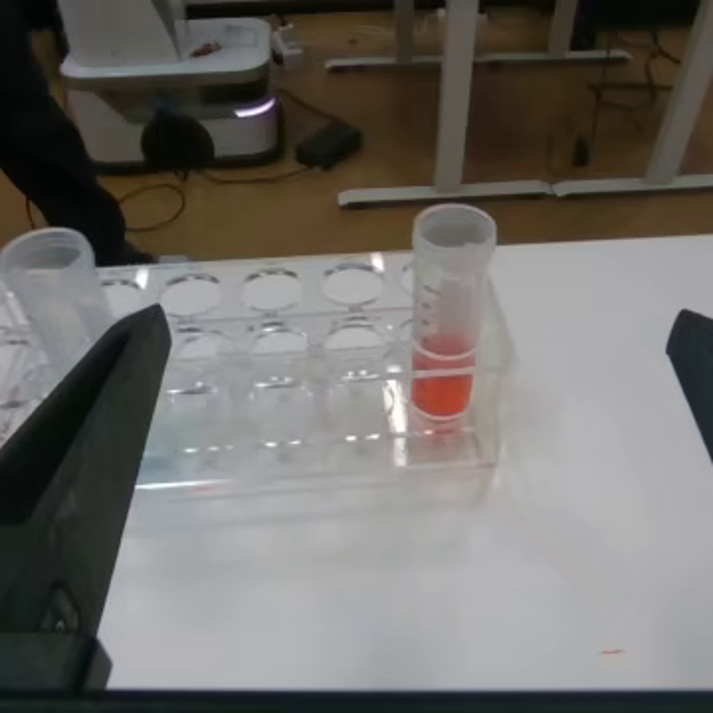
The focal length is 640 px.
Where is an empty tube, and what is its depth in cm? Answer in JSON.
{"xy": [46, 278], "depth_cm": 21.9}
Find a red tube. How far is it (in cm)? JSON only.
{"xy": [450, 325], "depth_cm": 24.9}
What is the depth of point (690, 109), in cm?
160.3
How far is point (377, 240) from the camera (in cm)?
162.9
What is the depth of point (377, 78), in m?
2.359
